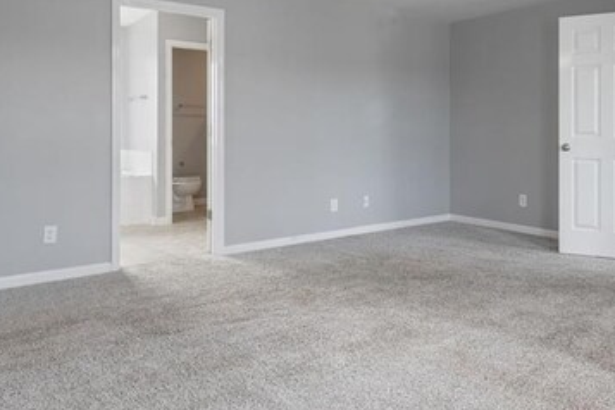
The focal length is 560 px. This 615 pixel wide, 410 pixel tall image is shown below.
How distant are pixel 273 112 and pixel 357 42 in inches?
49.8

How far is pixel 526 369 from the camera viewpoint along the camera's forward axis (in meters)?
2.29

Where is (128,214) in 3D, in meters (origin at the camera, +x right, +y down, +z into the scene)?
(-2.08, 0.10, 6.84)

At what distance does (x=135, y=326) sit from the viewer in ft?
10.0

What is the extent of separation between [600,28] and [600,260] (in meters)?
1.93

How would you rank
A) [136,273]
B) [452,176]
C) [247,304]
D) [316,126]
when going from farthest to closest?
1. [452,176]
2. [316,126]
3. [136,273]
4. [247,304]

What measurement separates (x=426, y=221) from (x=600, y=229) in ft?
7.02

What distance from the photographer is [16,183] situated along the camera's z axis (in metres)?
3.98

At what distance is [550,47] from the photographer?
5.29 meters

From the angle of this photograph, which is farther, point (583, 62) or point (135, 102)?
point (135, 102)

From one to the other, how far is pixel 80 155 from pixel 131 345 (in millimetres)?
1940

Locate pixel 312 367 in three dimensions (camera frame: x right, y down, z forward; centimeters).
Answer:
(3, 69, 242)

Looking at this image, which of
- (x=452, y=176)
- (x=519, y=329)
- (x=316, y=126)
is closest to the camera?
(x=519, y=329)

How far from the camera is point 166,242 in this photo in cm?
552

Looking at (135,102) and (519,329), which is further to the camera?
(135,102)

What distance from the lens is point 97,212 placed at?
4.30m

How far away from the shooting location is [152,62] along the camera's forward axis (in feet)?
22.4

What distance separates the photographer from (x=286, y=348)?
2.65 meters

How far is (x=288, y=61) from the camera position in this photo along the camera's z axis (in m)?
5.21

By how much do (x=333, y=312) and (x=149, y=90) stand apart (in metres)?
4.71

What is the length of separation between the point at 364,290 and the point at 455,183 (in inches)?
127

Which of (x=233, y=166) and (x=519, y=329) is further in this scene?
(x=233, y=166)

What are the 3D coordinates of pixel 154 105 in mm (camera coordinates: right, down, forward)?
(-1799, -1189, 6851)
